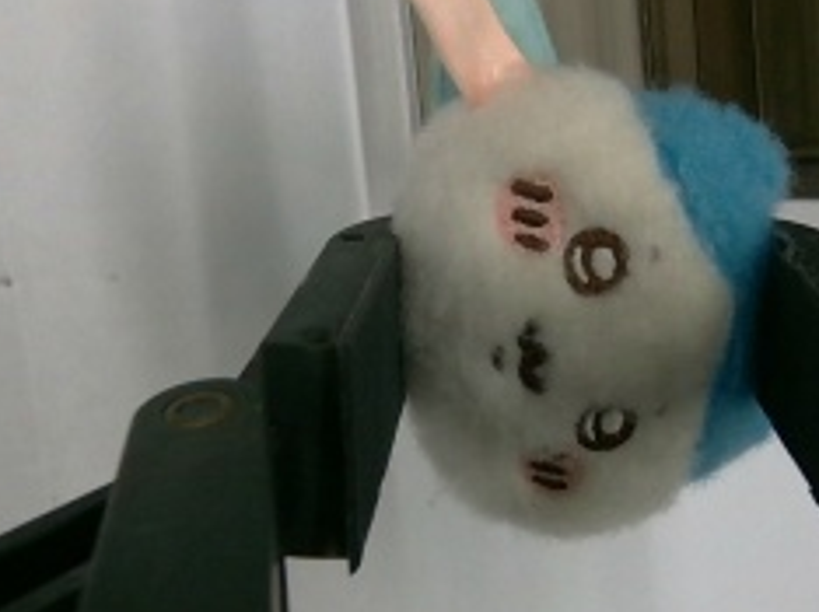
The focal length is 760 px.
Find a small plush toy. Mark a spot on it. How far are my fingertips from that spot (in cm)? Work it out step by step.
Where the fingertips would meet: at (576, 274), depth ~ 11.2 cm
Small plush toy: at (593, 194), depth ~ 7.7 cm
Forward = object depth - fingertip depth = 7.7 - 11.2 = -3.5 cm
Right of the fingertips ~ -0.1 cm
Down from the fingertips ~ -1.0 cm
Distance = sqrt(forward**2 + right**2 + down**2) = sqrt((-3.5)**2 + (-0.1)**2 + (-1.0)**2) = 3.6 cm
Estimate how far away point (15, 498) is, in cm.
13.9
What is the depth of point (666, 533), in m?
0.216
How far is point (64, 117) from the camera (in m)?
0.140
